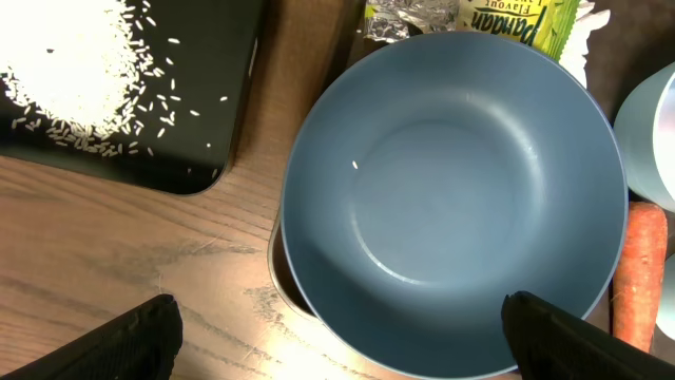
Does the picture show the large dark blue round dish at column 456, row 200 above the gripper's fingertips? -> Yes.
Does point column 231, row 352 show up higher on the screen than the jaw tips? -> No.
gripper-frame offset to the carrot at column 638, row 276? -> In the gripper's frame, the offset from the fingertips to the carrot at column 638, row 276 is 20.1 cm to the right, 7.9 cm down and 10.9 cm forward.
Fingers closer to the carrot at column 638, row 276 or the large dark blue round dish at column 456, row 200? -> The closer one is the large dark blue round dish.
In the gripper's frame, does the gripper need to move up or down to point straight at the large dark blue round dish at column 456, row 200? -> To aim directly at the large dark blue round dish at column 456, row 200, the end effector must shift, in its own frame, down.
